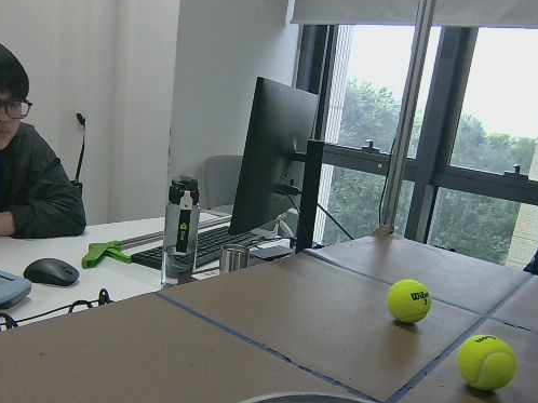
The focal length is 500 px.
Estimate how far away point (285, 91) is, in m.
1.10
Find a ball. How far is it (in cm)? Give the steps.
Pixel: (486, 361)
Edges: (457, 362), (515, 362)
Span in the image = 515 − 457 = 58 px
Real span ≈ 6.6 cm
Distance = focal length × real span / span in the image = 500 × 6.6 / 58 = 56.9 cm
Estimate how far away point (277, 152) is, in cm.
114.2
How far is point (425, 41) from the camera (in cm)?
123.0
